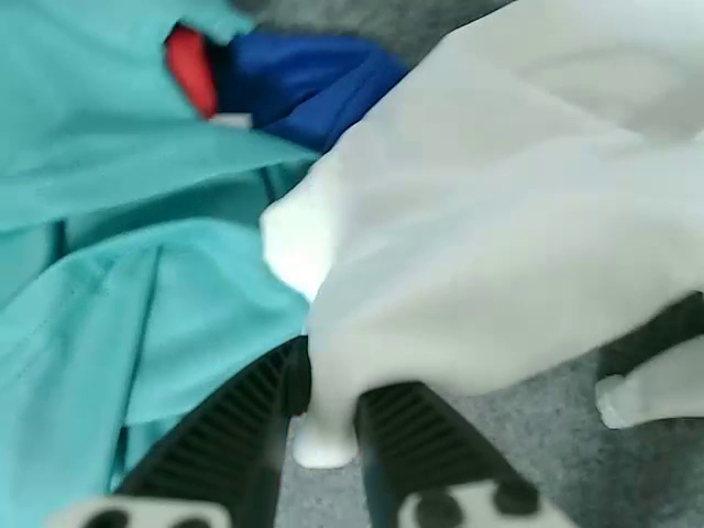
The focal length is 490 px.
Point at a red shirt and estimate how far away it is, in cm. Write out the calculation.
Position in the image: (194, 67)
Edges: (173, 76), (212, 67)
Apparent span = √((212 − 173)² + (76 − 67)²) = 40 px
True span ≈ 1.4 cm
Depth = focal length × true span ÷ apparent span = 490 × 1.4 ÷ 40 = 17.1 cm
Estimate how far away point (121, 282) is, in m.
0.171
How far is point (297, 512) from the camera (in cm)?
26.2
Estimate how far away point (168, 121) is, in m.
0.169
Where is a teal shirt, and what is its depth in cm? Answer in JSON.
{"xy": [110, 275], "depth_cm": 16.9}
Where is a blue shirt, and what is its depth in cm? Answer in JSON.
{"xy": [308, 83], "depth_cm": 20.3}
